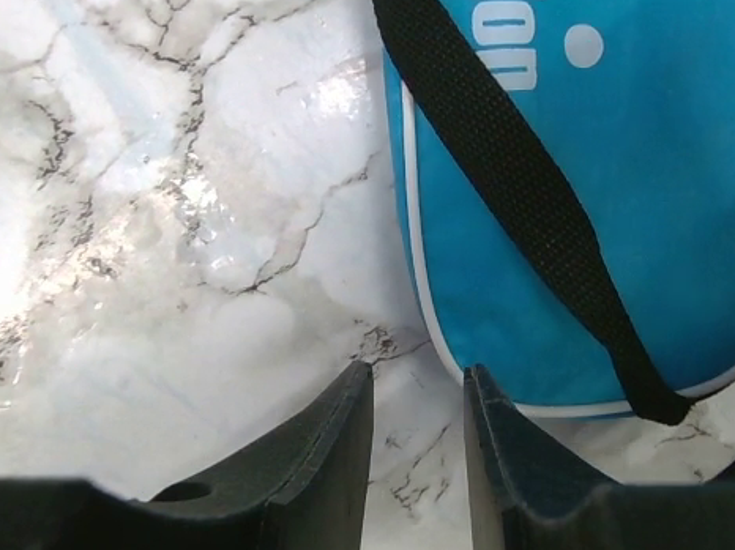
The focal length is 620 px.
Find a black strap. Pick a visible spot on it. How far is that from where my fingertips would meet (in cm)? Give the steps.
Where the fingertips would meet: pixel (417, 377), depth ≈ 14.9 cm
Black strap: pixel (477, 118), depth ≈ 14.7 cm
Forward = object depth − fingertip depth = 14.7 − 14.9 = -0.2 cm
Right of the fingertips ≈ 1.4 cm
Down from the fingertips ≈ -6.1 cm
Distance = √(forward² + right² + down²) = √((-0.2)² + 1.4² + (-6.1)²) = 6.3 cm
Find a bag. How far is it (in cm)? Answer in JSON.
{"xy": [585, 70], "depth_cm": 14.7}
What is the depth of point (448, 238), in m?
0.158
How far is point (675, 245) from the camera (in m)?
0.157
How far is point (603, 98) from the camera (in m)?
0.149
